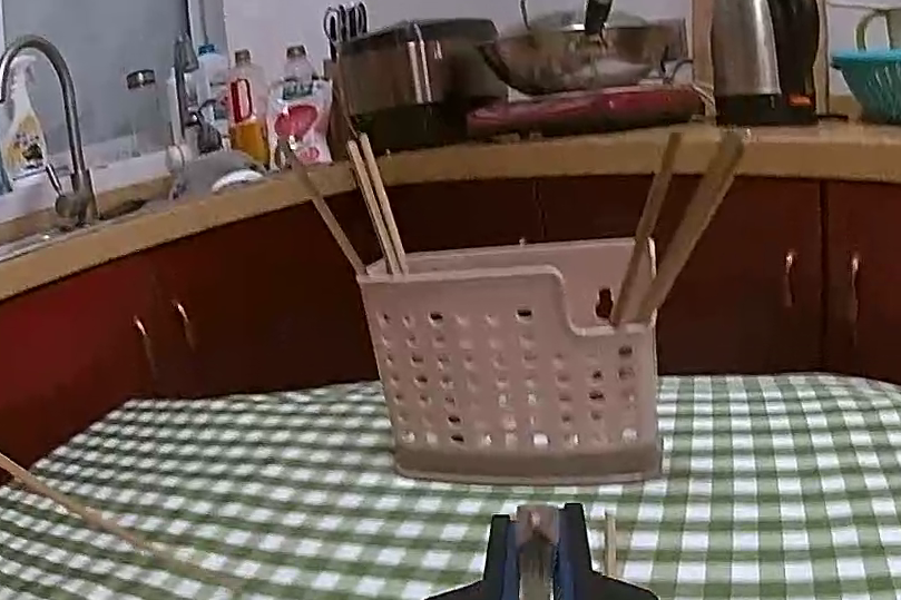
Input: When adding a border on one side to centre the kettle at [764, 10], which side is left without a border, left or right?
A. right
B. left
Output: B
Input: In an upside-down mirrored copy of this picture, flipped only top to bottom, which half holds the kettle: right or left?
A. left
B. right
Output: B
